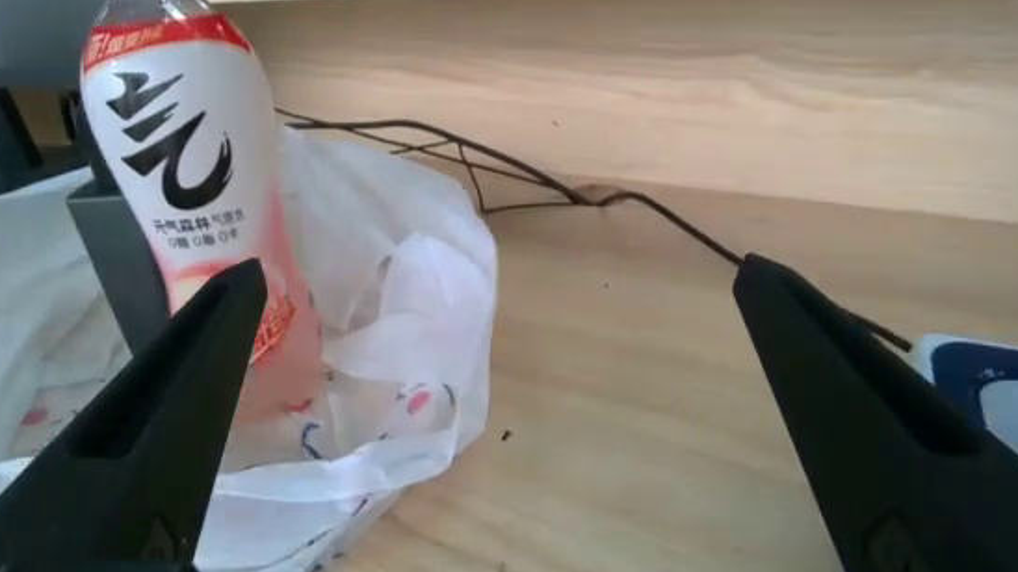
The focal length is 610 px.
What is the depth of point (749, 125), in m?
0.451
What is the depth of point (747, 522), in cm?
22.4
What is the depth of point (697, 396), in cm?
28.2
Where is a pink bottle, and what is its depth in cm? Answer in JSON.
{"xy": [175, 84], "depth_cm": 20.7}
